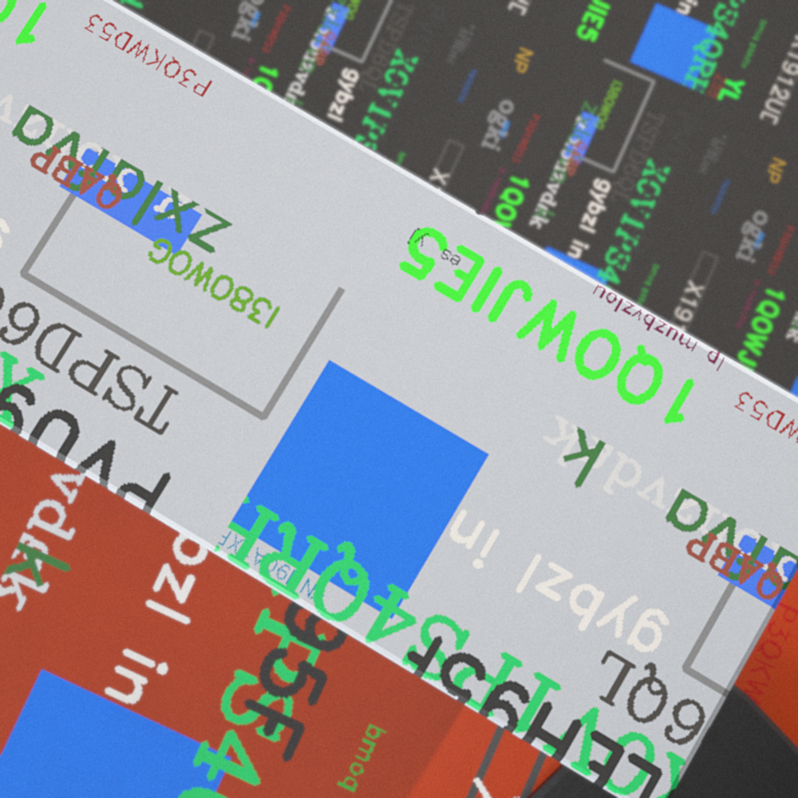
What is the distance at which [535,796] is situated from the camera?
464mm

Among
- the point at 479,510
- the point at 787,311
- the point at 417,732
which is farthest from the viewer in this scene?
the point at 787,311

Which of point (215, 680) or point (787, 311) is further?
point (787, 311)

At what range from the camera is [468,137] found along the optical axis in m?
1.21

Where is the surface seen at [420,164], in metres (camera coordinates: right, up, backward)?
(0.019, 0.203, -1.210)

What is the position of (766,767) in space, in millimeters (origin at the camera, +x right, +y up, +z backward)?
(122, -122, -464)

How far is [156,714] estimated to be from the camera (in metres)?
0.48

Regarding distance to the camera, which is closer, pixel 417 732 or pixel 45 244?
pixel 45 244

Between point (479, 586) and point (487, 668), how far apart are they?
0.034 feet

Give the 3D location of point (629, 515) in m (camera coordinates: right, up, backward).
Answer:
(0.029, -0.015, -0.179)

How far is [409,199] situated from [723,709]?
329 mm

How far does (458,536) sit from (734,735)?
12.58 inches

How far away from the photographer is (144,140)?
185 millimetres

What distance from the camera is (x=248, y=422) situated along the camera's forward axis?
0.591ft

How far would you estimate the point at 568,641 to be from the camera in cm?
17.7

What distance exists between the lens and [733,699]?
0.47 meters

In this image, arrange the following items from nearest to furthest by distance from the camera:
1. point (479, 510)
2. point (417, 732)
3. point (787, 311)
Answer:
point (479, 510) < point (417, 732) < point (787, 311)

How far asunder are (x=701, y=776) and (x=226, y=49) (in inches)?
35.75

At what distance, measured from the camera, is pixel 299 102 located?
1217 millimetres

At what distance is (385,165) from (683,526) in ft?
0.20

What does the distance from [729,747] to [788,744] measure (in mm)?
19

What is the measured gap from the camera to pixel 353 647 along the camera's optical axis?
18.84 inches

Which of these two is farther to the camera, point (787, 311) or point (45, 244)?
point (787, 311)
